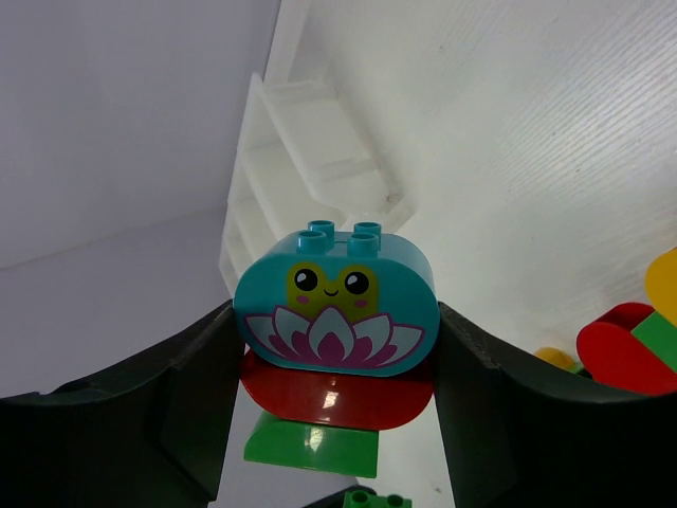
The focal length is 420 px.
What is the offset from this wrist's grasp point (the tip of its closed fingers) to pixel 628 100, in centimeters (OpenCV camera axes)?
(14.4, -9.5, 5.2)

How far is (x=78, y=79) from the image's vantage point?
46.9cm

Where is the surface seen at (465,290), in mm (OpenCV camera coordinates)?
(108, 32, 344)

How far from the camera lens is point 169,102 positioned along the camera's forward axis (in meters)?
0.56

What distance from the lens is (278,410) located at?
136 mm

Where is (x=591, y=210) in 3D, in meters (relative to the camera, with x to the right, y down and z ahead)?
(0.145, -0.024, 0.233)

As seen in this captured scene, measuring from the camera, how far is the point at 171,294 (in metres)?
0.81

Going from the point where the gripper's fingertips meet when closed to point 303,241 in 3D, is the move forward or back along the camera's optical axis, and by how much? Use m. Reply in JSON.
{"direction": "back", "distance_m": 0.028}

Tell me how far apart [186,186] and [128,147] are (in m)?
0.17

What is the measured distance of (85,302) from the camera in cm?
75.5

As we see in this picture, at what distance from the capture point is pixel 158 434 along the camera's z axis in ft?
0.25

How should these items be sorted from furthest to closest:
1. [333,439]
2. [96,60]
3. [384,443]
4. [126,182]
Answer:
[126,182], [384,443], [96,60], [333,439]

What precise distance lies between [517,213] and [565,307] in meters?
0.07

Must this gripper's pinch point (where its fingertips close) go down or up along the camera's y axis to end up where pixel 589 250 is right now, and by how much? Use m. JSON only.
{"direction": "up", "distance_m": 0.022}

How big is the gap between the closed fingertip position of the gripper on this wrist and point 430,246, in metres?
0.23

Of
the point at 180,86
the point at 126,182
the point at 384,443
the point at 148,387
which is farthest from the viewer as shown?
the point at 126,182

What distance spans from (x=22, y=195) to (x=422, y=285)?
67.5 centimetres

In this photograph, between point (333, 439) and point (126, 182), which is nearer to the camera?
point (333, 439)

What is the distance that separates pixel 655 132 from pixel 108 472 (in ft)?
0.81

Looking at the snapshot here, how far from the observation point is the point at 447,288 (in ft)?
1.19

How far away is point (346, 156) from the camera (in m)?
0.39

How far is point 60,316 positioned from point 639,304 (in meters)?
0.83

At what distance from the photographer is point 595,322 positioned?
0.725 feet

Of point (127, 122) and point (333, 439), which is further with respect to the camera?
point (127, 122)

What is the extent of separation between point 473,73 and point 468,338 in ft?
0.75

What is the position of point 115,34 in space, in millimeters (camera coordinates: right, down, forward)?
(-234, -232, 440)

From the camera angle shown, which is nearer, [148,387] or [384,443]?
[148,387]
